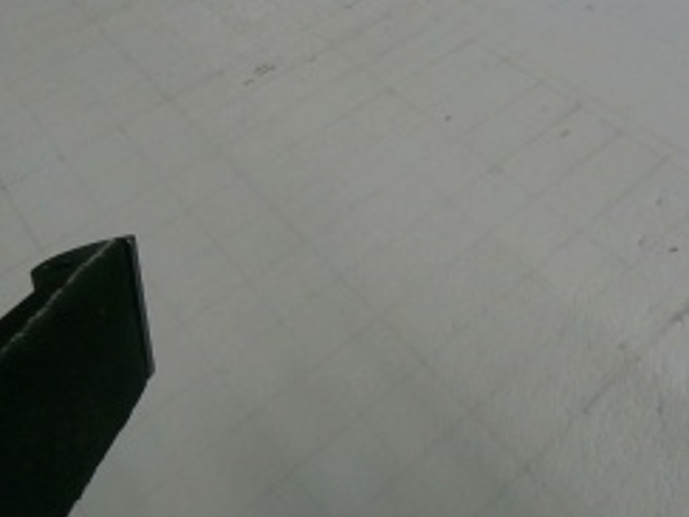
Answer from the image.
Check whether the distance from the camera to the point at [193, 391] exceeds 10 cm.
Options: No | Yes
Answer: Yes
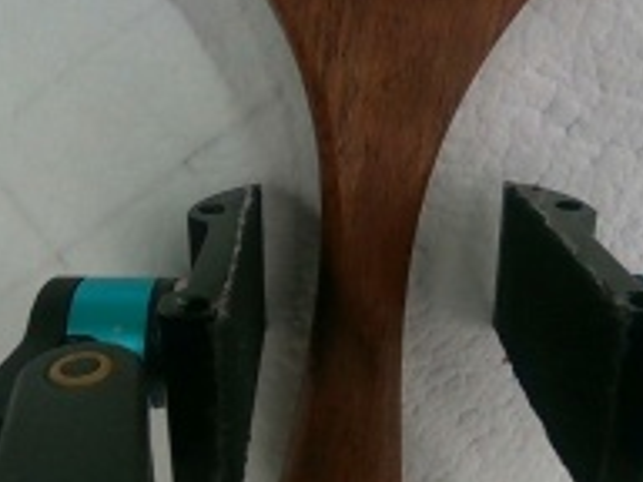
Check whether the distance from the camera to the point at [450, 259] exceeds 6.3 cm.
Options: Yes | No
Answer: Yes
